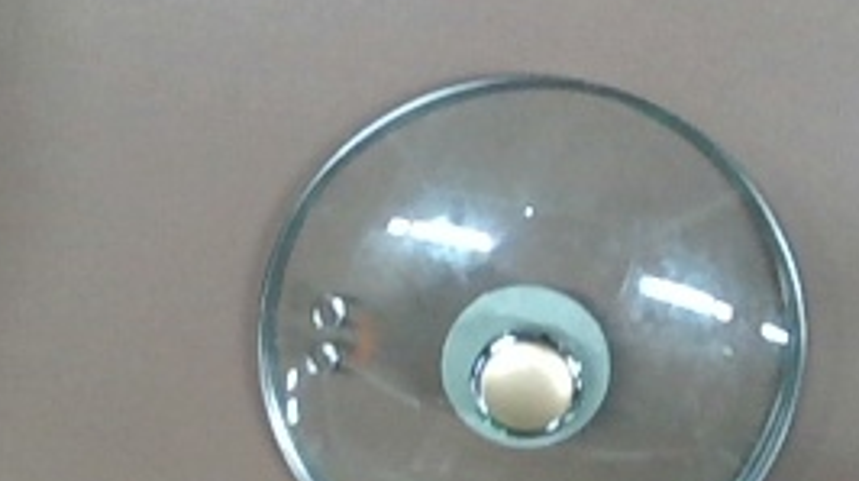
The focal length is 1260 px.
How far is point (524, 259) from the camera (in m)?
0.55
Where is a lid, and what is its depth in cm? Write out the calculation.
Location: (537, 330)
Edges: (259, 338), (802, 338)
Size in the image = 802 - 259 = 543 px
True size ≈ 24.1 cm
Distance from the camera = focal length * true size / size in the image = 1260 * 24.1 / 543 = 55.9 cm
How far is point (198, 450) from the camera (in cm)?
57.6
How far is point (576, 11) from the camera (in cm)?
53.3
